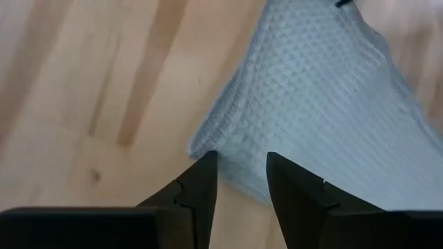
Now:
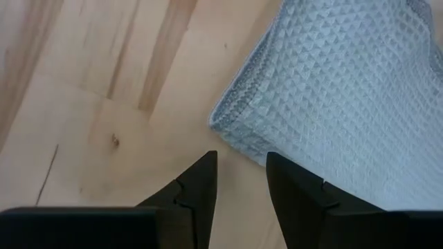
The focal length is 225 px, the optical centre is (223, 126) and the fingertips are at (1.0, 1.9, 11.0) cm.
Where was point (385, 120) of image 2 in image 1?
[358, 139]
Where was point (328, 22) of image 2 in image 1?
[294, 55]
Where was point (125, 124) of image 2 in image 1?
[106, 158]
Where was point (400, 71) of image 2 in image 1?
[366, 94]
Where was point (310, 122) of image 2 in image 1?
[284, 146]
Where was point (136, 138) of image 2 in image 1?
[117, 171]
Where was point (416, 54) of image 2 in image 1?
[378, 79]
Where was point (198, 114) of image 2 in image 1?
[176, 145]
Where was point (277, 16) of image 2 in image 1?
[245, 54]
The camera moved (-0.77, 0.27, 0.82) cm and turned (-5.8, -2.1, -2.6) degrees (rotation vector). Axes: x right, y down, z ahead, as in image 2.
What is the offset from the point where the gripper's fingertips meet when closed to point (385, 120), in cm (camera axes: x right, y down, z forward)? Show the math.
Match in image 1: (358, 139)
Lens distortion: small
Without the rotation = (358, 139) rotated by (5.8, 2.1, 2.6) degrees = (369, 123)
Disparity in x = 369 - 385 = -16 px
Pixels from centre = 369 - 223 = 146 px
Depth = (focal length · move right - pixels from centre · move ahead) / disparity = (225 · (-0.77) - 146 · 0.82) / (-16) = (-173.25 - 119.72) / (-16) = -292.97 / (-16) = 18.3 cm
Right of the camera ≈ 13.4 cm
Down from the camera ≈ -0.5 cm
From the fingertips = (right, down, depth) - fingertips = (13.4, -0.5, 18.3) - (1.0, 1.9, 11.0) = (12.4, -2.4, 7.3) cm
Is that point where the fingertips would close? no
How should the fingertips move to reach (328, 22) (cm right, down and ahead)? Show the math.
Match in image 1: (294, 55)
Lens distortion: small
Without the rotation = (294, 55) rotated by (5.8, 2.1, 2.6) degrees = (310, 32)
Disparity in x = 310 - 328 = -18 px
Pixels from centre = 310 - 223 = 87 px
Depth = (focal length · move right - pixels from centre · move ahead) / disparity = (225 · (-0.77) - 87 · 0.82) / (-18) = (-173.25 - 71.34) / (-18) = -244.59 / (-18) = 13.6 cm
Right of the camera = (x - centre x) · depth / focal length = (328 - 223) · 13.6 / 225 = 6.3 cm
Down from the camera = (y - centre y) · depth / focal length = (22 - 126) · 13.6 / 225 = -6.3 cm
From the fingertips = (right, down, depth) - fingertips = (6.3, -6.3, 13.6) - (1.0, 1.9, 11.0) = (5.3, -8.2, 2.6) cm
Is that point where the fingertips would close? no
